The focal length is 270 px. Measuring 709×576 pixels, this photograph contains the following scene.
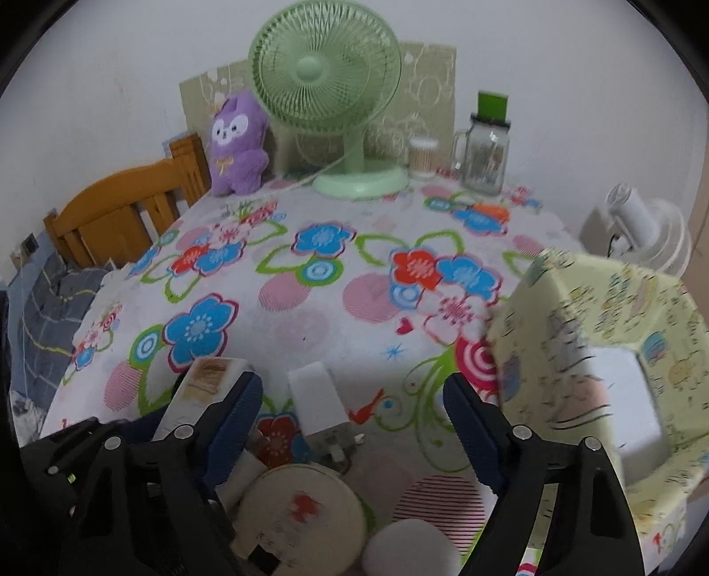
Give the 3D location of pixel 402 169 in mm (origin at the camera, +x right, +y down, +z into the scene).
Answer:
(92, -248, 458)

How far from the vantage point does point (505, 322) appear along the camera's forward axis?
0.16m

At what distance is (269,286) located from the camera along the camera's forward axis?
0.891 feet

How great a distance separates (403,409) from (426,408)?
16 mm

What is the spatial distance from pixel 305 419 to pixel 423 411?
0.08 m

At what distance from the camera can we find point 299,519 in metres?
0.10

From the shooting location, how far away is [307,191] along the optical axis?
1.473 ft

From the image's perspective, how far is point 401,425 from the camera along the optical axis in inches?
6.55

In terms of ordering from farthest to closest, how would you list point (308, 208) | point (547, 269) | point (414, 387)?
point (308, 208)
point (414, 387)
point (547, 269)

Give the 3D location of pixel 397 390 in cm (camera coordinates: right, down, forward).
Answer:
(3.2, 6.2, 18.5)

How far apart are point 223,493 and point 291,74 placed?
1.346ft

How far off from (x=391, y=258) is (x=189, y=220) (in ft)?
1.26

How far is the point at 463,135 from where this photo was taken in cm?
46.1

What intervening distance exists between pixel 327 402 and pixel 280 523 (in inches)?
2.97

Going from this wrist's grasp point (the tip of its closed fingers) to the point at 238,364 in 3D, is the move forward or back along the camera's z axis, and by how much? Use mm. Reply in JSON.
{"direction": "forward", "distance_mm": 22}

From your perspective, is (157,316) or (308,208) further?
(308,208)

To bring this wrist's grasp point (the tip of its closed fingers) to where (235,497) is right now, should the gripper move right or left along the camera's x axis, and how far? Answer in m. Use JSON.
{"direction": "left", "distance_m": 0.061}

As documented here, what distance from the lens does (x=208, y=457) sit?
0.06 m

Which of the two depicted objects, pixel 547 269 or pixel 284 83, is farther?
pixel 284 83

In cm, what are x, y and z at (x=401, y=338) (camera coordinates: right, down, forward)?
(4.0, 2.8, 21.7)

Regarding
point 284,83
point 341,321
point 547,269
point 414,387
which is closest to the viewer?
point 547,269

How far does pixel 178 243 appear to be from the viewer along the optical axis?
1.213 feet

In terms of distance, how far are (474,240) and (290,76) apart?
0.32m

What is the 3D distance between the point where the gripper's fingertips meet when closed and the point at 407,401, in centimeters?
6.9

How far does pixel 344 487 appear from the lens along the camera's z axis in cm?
11.6

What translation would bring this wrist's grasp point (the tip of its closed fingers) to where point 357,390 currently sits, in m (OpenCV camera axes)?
(0.003, 0.025, 0.058)

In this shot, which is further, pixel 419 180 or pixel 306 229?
pixel 419 180
